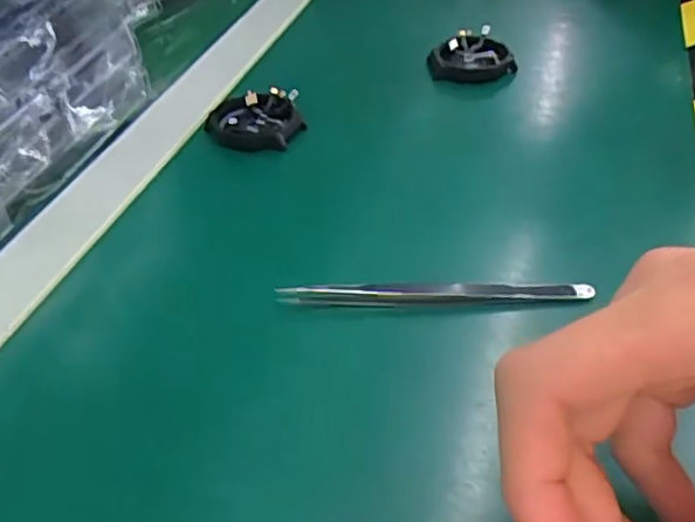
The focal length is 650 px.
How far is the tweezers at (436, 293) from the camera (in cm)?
27.7
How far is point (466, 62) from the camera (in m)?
0.420
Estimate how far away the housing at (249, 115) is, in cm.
38.4
